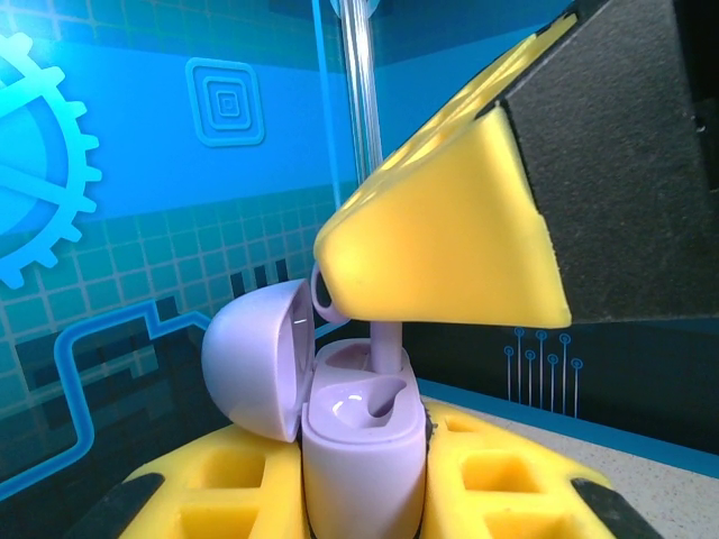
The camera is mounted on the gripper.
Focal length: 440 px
Operator: What's the depth of pixel column 447, row 471 in this frame? Give it in inches. Leave out the unit.
Robot: 2.8
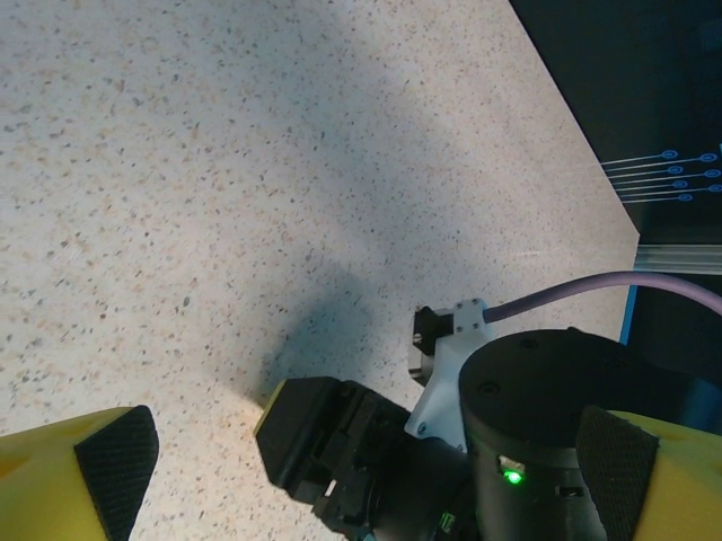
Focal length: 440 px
Operator: What's the depth of pixel column 88, row 231 in this frame? Give it in inches. Leave out the unit.
Robot: 8.2
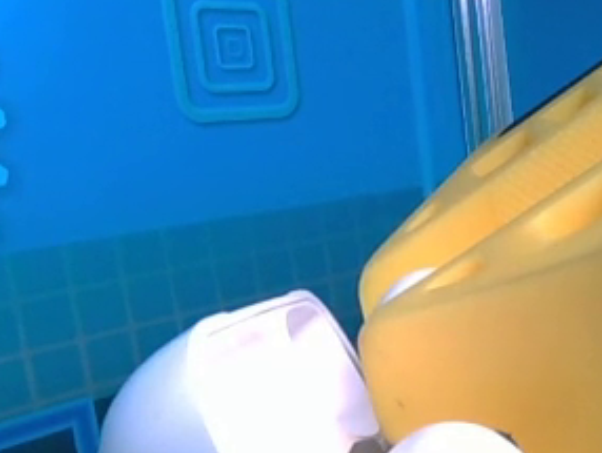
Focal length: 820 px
Operator: What's the depth of pixel column 251, row 255 in this frame? Give it in inches. Leave out the unit.
Robot: 26.8
